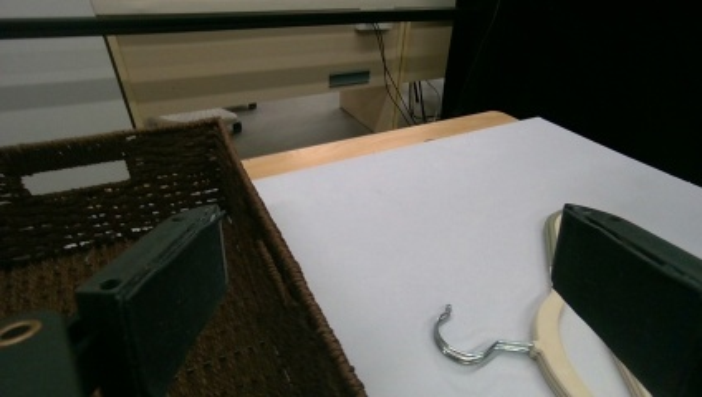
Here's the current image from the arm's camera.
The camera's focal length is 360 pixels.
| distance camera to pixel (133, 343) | 58 mm |
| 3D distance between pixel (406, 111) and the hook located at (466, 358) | 1779 mm |
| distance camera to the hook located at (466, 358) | 286 mm |
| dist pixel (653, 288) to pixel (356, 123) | 2092 mm |
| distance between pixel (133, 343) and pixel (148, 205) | 355 mm |
